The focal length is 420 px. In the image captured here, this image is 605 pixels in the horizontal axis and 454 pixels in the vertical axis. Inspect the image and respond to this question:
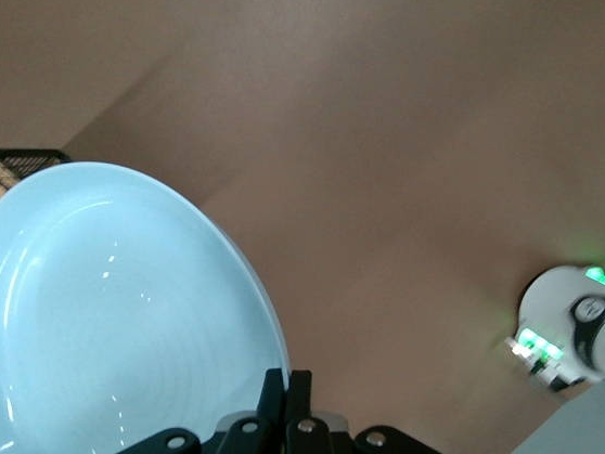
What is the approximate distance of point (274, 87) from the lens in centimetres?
57.3

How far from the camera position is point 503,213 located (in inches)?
26.06

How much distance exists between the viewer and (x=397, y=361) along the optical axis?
687 millimetres

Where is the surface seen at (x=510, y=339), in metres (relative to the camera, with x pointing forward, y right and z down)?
(0.713, 0.363, 0.197)

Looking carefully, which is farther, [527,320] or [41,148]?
[527,320]

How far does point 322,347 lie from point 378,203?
24.4 centimetres

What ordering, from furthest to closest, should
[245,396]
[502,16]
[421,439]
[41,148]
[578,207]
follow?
1. [421,439]
2. [578,207]
3. [502,16]
4. [41,148]
5. [245,396]

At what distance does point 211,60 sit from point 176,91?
62 millimetres

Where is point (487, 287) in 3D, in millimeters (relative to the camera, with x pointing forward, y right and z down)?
(684, 308, 101)

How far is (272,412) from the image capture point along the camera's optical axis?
12.6cm

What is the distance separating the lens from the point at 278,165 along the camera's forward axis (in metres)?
0.595

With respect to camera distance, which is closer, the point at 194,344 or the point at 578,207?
the point at 194,344

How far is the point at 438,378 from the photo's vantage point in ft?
2.320

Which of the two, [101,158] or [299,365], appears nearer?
[101,158]

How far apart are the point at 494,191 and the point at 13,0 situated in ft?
2.272

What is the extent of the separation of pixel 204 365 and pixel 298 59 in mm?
489

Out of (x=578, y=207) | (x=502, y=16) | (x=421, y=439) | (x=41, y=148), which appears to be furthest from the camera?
(x=421, y=439)

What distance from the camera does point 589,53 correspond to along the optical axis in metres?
0.629

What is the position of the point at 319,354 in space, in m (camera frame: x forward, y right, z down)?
(0.664, 0.027, 0.205)

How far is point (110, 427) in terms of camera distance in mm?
192

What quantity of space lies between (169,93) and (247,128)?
109 millimetres

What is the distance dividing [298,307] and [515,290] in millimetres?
371

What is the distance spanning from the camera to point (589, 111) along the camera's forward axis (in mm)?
648
